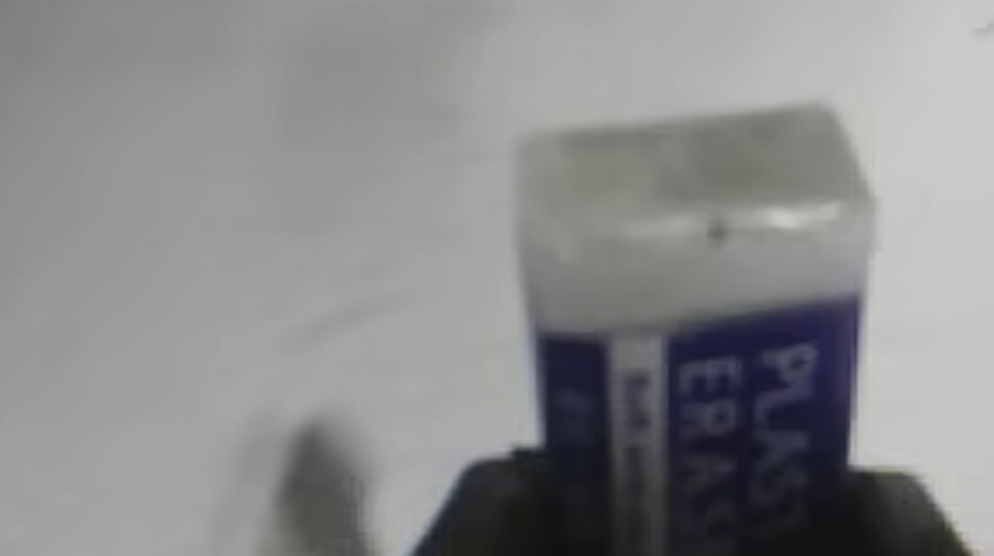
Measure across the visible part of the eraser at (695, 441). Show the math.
Physical size ≈ 1.9 cm
Edge pixels: (552, 454), (849, 428)
Size in the image = √((849 - 552)² + (454 - 428)²) = 298 px
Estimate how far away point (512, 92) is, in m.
0.220
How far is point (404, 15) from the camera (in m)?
0.209
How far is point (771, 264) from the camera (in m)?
0.101
